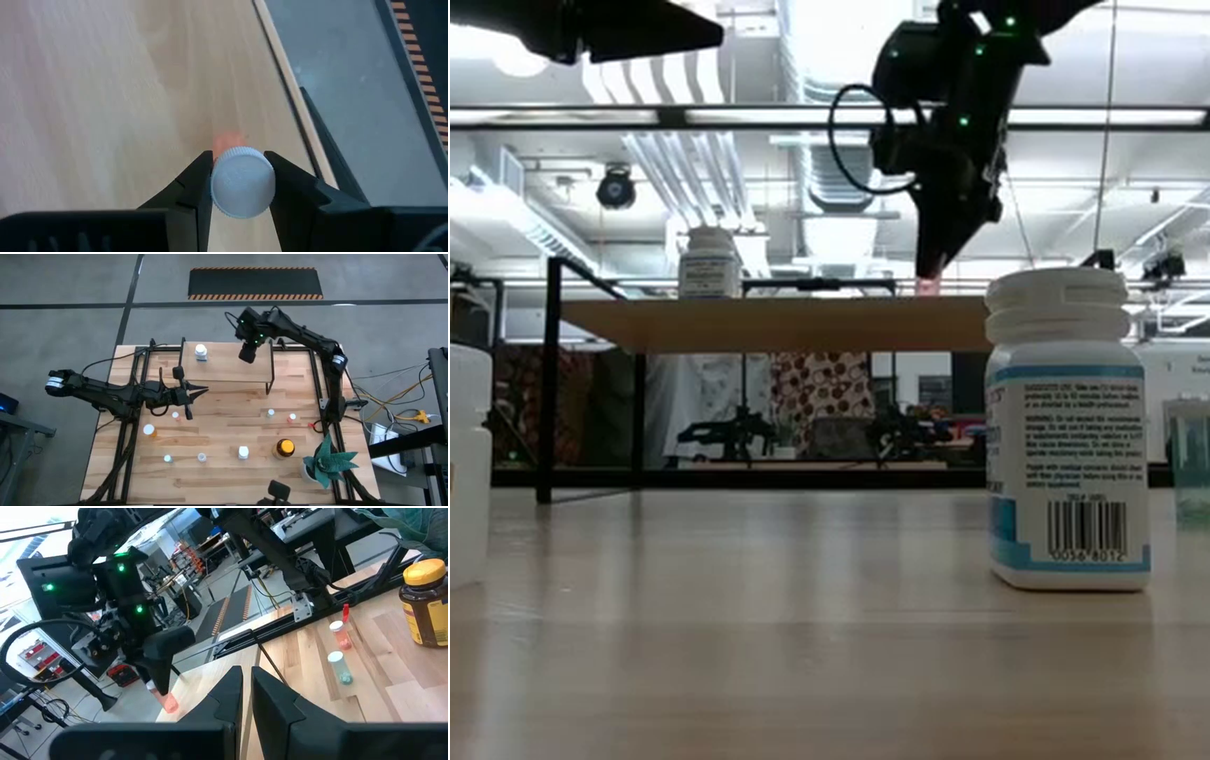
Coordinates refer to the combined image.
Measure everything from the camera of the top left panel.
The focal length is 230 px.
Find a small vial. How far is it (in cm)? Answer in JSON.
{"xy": [241, 180], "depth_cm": 8.5}
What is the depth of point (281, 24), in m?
1.154
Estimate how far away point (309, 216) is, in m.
0.065
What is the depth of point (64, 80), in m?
0.147
